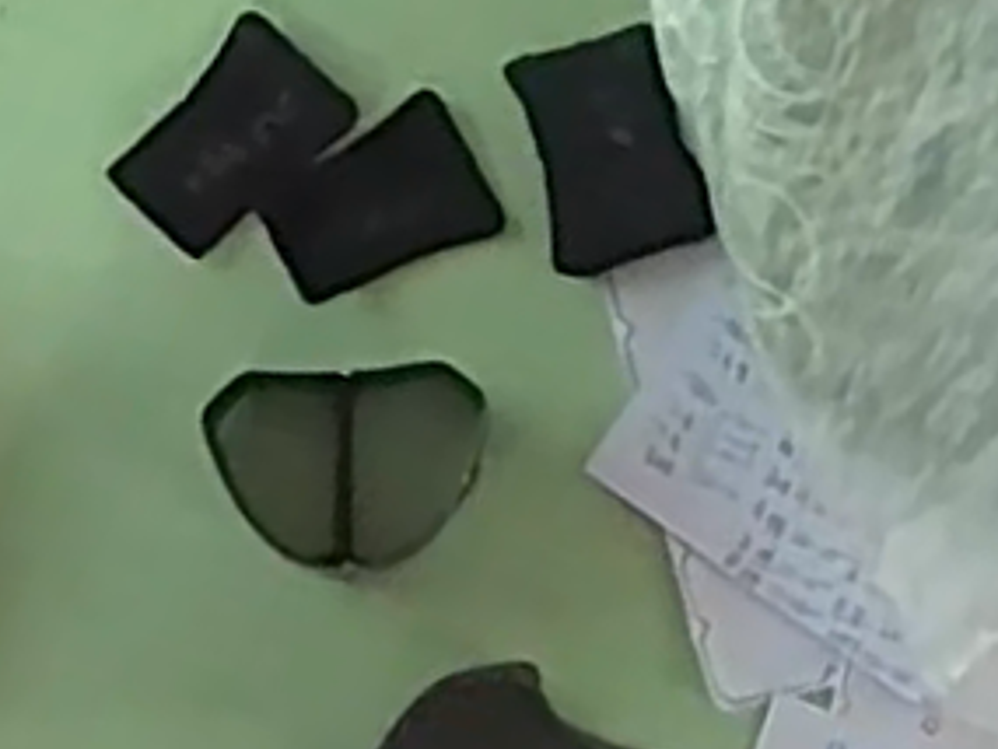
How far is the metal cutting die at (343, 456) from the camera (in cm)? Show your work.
Endpoints: (202, 435), (488, 435)
Actual size ≈ 9.1 cm
Size in the image = 488 - 202 = 286 px
Focal length ≈ 2010 px
Depth = focal length × actual size / size in the image = 2010 × 9.1 / 286 = 64.0 cm
